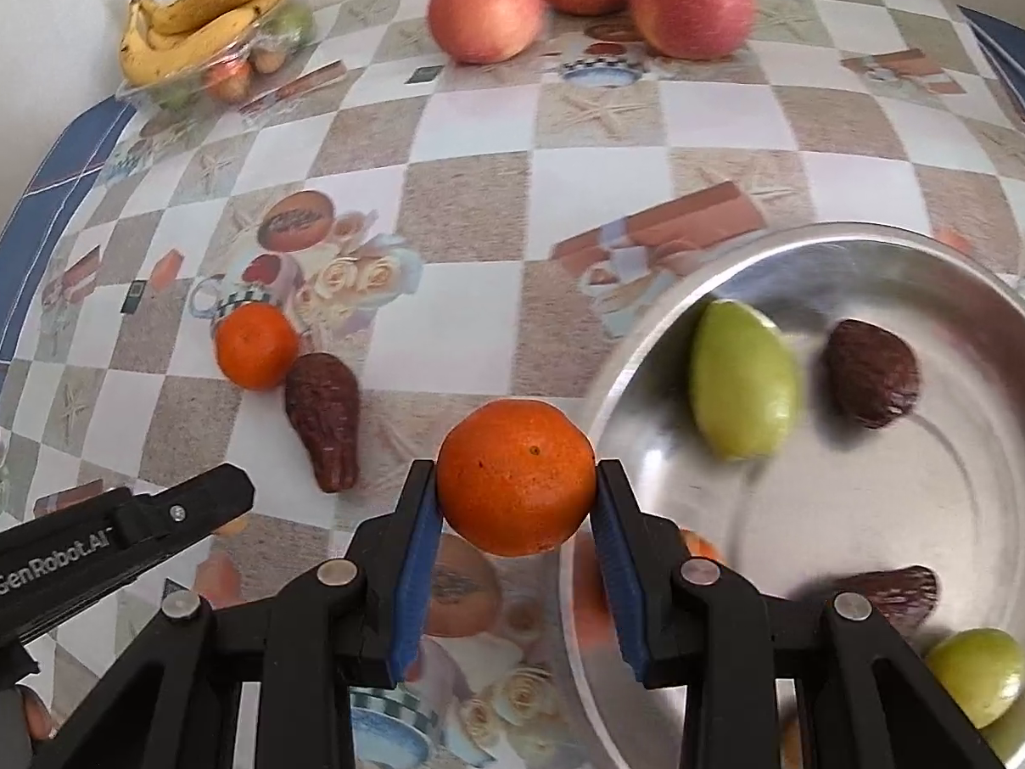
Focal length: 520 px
1. If someone said the dark fruit at pixel (874, 368) is to the right of the orange at pixel (515, 468) in this photo, would they be right? Format: JSON
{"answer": "yes"}
2. From the camera, which is not to the right of the other, the orange at pixel (515, 468) or the green fruit at pixel (742, 376)? Format: JSON
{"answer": "the orange"}
